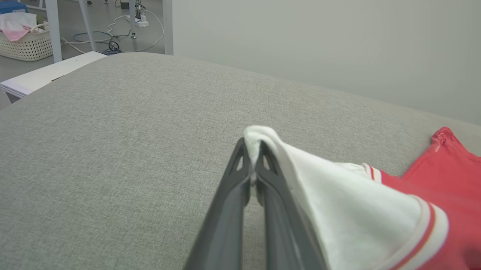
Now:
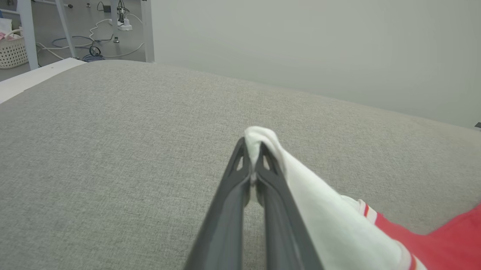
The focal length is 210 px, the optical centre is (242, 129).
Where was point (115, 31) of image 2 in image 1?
[132, 27]
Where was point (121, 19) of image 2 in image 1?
[138, 16]
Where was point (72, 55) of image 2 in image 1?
[93, 49]
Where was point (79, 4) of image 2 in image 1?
[98, 1]
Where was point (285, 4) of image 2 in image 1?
[302, 0]
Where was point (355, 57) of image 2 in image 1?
[370, 54]
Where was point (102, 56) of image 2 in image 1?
[120, 51]
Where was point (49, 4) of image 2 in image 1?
[70, 0]
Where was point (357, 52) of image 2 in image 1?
[372, 49]
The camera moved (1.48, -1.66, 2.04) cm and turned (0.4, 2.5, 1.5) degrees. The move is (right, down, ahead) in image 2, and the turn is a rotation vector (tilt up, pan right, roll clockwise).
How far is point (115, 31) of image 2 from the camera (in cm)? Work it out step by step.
Same point in image 1: (132, 27)
Lens distortion: small
Without the rotation = (132, 27) rotated by (-0.4, -2.5, -1.5) degrees = (118, 29)
Parallax in x = 118 - 115 = 3 px, too small to triangulate
Depth by eye ≈ 146.5 cm
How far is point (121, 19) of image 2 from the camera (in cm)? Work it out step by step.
Same point in image 1: (138, 16)
Lens distortion: small
Without the rotation = (138, 16) rotated by (-0.4, -2.5, -1.5) degrees = (124, 18)
Parallax in x = 124 - 121 = 3 px, too small to triangulate
Depth by eye ≈ 169.0 cm
